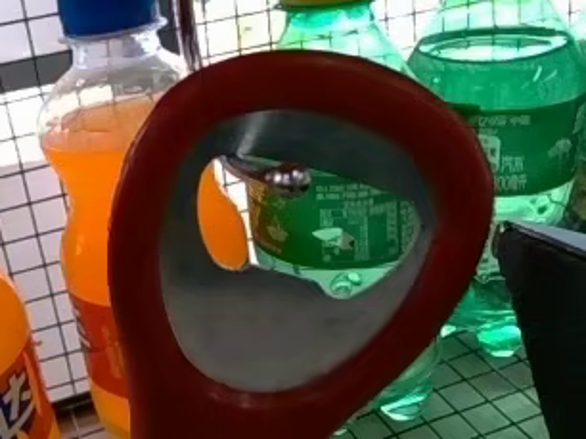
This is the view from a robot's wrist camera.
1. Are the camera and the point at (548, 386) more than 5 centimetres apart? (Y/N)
Y
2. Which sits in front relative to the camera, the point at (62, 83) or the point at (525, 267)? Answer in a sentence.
Looking at the point at (62, 83) and the point at (525, 267), the camera sits closer to the point at (525, 267).
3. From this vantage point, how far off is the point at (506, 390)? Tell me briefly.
The point at (506, 390) sits 30.8 centimetres from the camera.
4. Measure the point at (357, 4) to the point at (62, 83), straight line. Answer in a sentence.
The 3D distance between the point at (357, 4) and the point at (62, 83) comes to 9.4 centimetres.
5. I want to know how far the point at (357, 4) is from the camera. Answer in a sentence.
The distance between the lens and the point at (357, 4) is 23.3 centimetres.
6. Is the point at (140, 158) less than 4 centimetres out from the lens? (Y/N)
N
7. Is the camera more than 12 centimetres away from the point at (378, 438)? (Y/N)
Y
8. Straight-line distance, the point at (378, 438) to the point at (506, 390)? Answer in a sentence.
In the real scene, the point at (378, 438) and the point at (506, 390) are separated by 5.6 centimetres, point to point.
